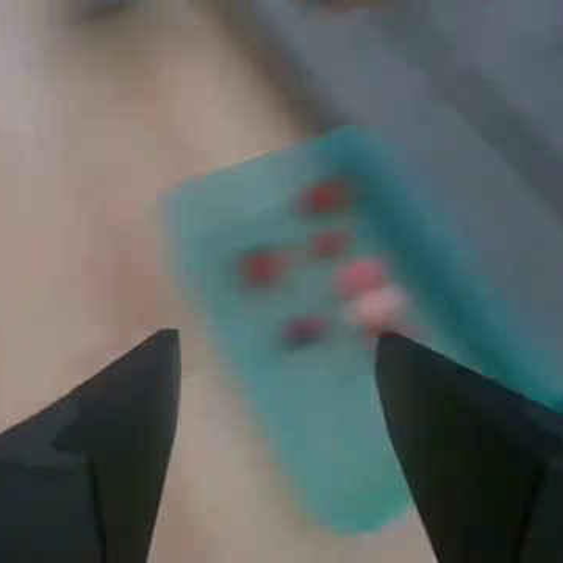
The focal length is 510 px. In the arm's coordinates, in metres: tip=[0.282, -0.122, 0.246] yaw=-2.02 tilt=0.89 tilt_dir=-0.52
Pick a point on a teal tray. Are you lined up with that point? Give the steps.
Teal tray: at (310, 393)
Going straight down, the gripper lands at: (212, 506)
Gap right in the image ≈ 0.070 m
Gap up in the image ≈ 0.077 m
Image right, in the arm's axes = (cos(yaw), sin(yaw)) = (cos(-2.02), sin(-2.02)) = (-0.434, -0.901)
Image up, in the arm's axes = (-sin(yaw), cos(yaw)) = (0.901, -0.434)
Move = gap right · image right + gap up · image up = 0.070 · (-0.434, -0.901) + 0.077 · (0.901, -0.434) = (0.039, -0.096) m
Target = tip + move = (0.282, -0.122) + (0.039, -0.096) = (0.321, -0.218) m
Distance to move = √(0.039² + (-0.096)²) = 0.104 m
Lined up (within 0.02 m)? 0.104 ≥ 0.02, so no
